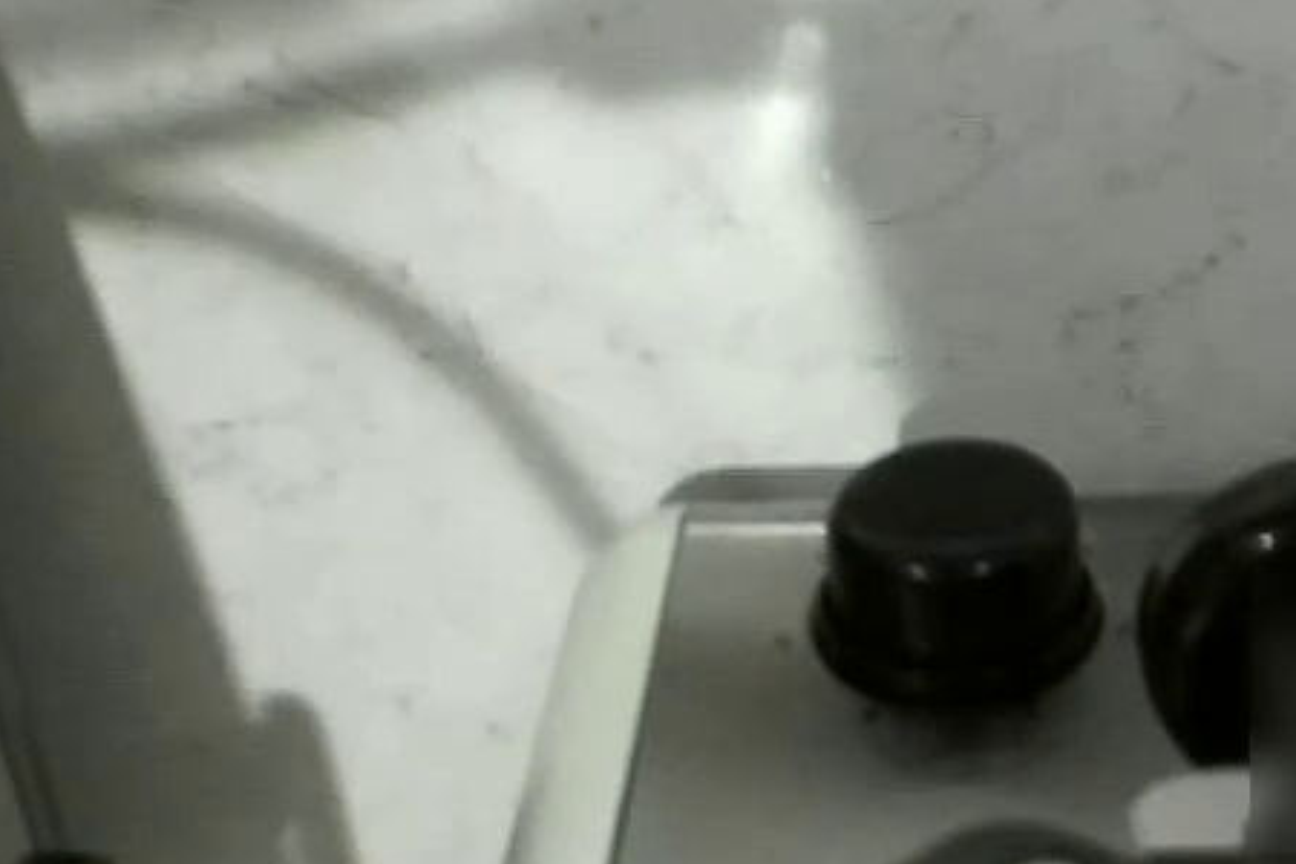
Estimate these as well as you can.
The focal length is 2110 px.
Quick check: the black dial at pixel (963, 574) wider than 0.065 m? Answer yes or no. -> No.
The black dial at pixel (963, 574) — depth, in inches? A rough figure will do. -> 8
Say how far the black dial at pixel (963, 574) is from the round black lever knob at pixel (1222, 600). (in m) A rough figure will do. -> 0.04
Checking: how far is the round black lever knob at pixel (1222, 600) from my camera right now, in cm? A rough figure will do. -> 17
